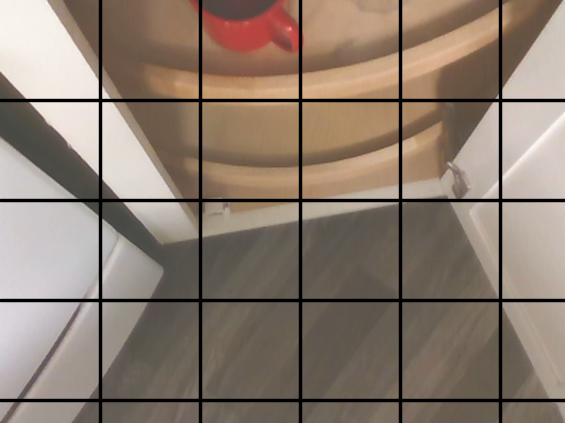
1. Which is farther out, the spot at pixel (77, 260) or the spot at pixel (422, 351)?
The spot at pixel (422, 351).
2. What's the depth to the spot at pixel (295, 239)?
46.7 inches.
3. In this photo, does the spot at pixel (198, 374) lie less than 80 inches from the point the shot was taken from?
Yep.
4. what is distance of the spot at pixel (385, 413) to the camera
45.0 inches.
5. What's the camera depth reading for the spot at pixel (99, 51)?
29.9 inches.
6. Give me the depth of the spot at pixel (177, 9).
30.4 inches.
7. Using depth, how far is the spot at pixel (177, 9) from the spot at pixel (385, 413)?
24.4 inches.
